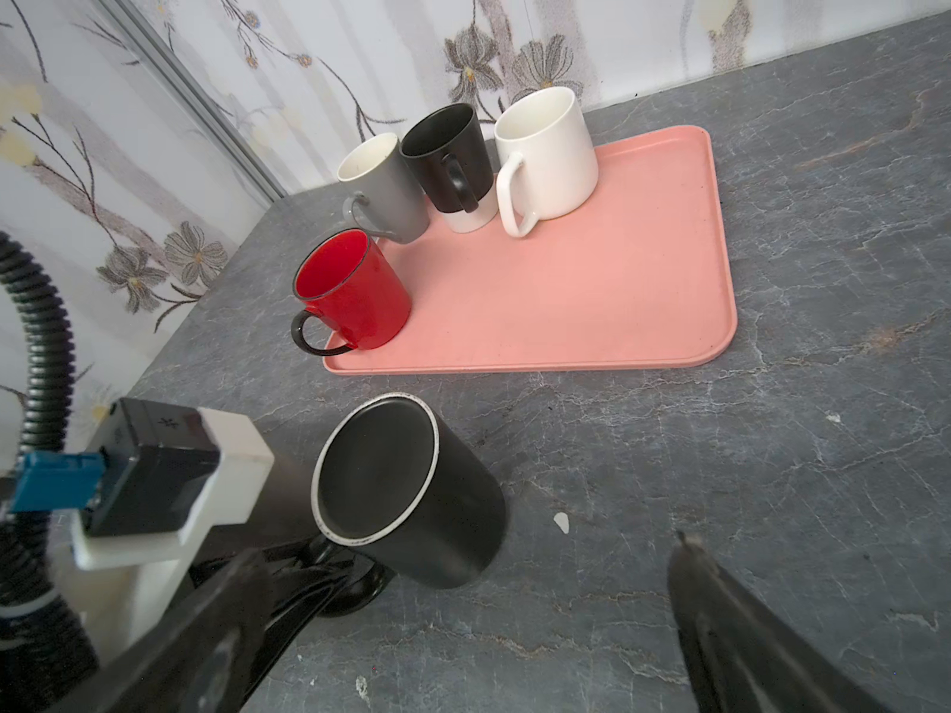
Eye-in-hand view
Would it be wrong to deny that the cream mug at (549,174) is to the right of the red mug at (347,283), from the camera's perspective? yes
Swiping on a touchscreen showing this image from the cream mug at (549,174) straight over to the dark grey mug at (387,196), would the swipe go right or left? left
